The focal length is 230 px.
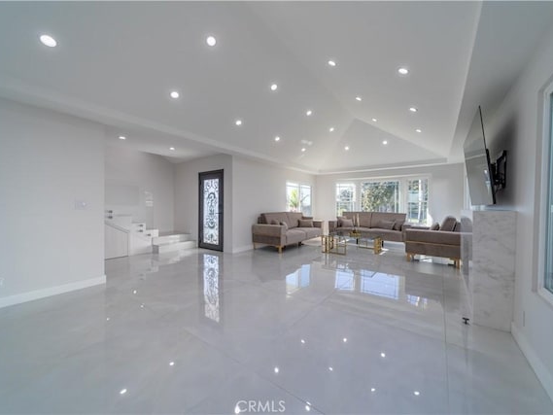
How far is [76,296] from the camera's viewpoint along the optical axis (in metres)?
3.27

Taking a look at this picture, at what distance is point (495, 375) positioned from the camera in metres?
1.64

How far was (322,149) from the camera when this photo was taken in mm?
7481

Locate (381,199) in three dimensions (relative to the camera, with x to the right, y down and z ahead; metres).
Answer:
(3.77, -0.28, 8.12)

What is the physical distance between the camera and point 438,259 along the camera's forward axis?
5061 millimetres

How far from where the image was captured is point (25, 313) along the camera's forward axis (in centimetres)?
279

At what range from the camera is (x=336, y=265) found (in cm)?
467

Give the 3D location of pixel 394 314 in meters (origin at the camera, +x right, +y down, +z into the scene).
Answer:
(1.36, 1.23, 2.60)

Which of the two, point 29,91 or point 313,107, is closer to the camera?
point 29,91

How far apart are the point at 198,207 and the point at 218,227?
97cm

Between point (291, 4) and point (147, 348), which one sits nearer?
point (147, 348)

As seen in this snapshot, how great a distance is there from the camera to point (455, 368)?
1.72 m

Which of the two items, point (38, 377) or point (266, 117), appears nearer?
point (38, 377)

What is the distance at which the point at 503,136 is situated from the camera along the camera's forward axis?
8.77 feet

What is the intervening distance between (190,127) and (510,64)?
451cm

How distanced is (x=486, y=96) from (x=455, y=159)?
4436 millimetres

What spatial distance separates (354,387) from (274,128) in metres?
5.01

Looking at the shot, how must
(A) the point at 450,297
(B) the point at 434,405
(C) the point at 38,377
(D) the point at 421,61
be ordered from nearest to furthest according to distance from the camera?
(B) the point at 434,405, (C) the point at 38,377, (D) the point at 421,61, (A) the point at 450,297

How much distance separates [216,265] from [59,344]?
2740 millimetres

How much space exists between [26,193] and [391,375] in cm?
458

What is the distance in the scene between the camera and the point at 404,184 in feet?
25.0

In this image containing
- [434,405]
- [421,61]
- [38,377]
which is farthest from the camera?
[421,61]

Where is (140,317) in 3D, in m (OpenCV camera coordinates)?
(-1.50, 1.22, 2.64)
